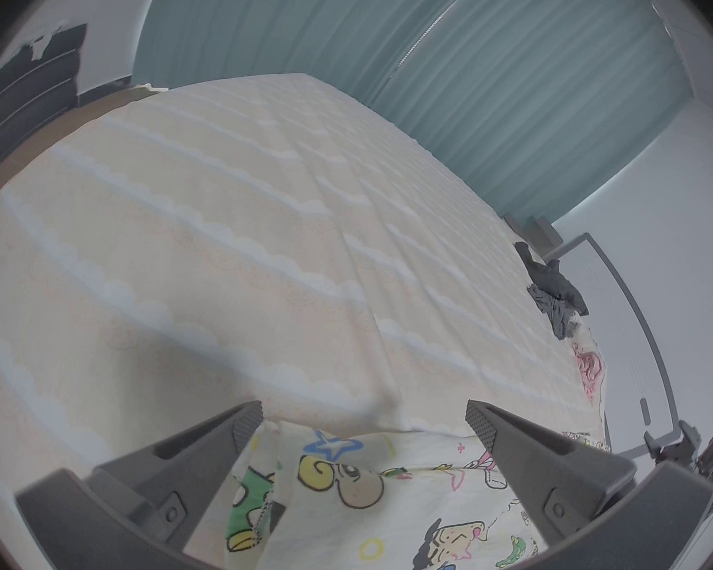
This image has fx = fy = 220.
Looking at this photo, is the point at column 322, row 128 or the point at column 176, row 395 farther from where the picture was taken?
The point at column 322, row 128.
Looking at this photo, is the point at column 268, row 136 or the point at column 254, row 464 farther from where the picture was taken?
The point at column 268, row 136.
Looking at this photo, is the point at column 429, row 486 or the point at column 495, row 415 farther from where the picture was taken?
The point at column 429, row 486.
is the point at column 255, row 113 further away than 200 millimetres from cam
Yes.
